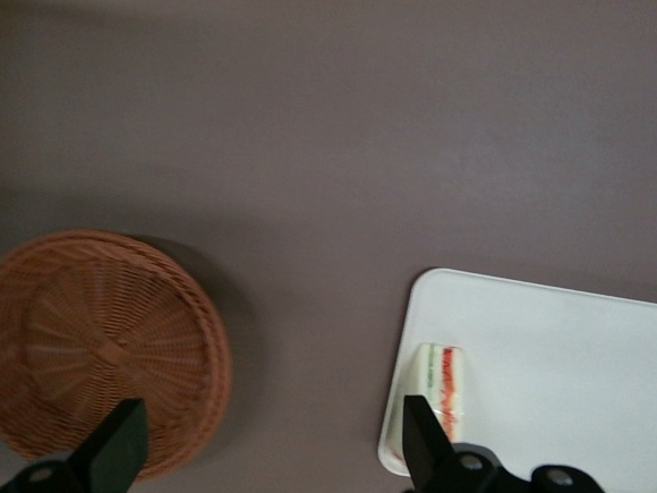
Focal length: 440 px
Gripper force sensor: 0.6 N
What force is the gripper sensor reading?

0.6 N

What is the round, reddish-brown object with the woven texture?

It is a wicker basket.

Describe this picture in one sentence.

A round woven basket and a white tray holding a small pale item with red and green stripes sit on a plain greyish surface, with black gripper fingers at the bottom edge.

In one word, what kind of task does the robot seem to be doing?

Sorting

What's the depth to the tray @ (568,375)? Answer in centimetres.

51.7

